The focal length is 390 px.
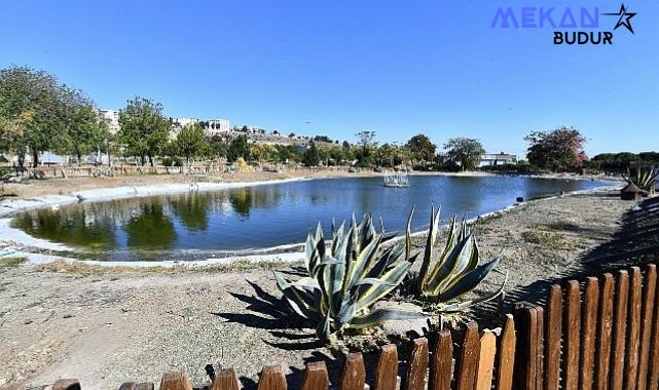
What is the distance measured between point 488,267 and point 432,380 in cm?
298

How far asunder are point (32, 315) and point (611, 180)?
61589 millimetres

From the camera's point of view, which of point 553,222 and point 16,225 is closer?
point 553,222

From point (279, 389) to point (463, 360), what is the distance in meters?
0.75

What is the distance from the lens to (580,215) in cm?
1461

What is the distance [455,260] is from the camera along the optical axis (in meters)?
4.33

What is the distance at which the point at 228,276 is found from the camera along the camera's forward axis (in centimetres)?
657

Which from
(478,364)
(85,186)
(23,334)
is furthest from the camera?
(85,186)

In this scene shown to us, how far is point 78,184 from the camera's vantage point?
28.5 metres

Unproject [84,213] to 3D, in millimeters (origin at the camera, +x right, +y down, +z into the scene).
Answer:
(-12163, 945, 19266)

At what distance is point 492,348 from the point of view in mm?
1602

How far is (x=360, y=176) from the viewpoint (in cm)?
7012

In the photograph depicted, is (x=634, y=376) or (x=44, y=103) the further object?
(x=44, y=103)

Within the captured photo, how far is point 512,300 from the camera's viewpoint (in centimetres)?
487

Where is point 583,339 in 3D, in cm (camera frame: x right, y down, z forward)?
(119, 68, 182)

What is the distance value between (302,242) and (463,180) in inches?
1991

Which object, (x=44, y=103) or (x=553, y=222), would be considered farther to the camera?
(x=44, y=103)

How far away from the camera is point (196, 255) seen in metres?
10.9

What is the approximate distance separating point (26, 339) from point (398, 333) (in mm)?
3996

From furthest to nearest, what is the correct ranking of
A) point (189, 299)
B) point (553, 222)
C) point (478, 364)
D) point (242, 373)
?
point (553, 222), point (189, 299), point (242, 373), point (478, 364)

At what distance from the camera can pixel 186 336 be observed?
4016mm

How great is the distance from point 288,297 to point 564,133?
74267 millimetres

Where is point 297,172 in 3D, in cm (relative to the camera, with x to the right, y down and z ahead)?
(-511, -354, 6212)
